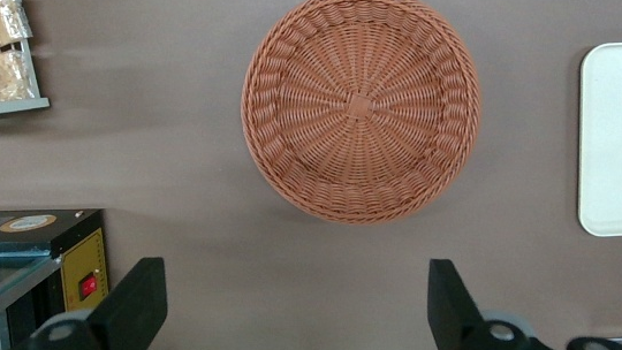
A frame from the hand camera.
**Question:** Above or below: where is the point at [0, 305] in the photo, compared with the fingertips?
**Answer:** Below

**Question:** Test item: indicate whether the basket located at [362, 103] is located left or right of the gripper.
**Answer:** Right

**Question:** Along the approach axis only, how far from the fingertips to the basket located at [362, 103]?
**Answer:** 17.0 inches

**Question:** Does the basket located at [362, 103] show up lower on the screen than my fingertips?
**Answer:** No

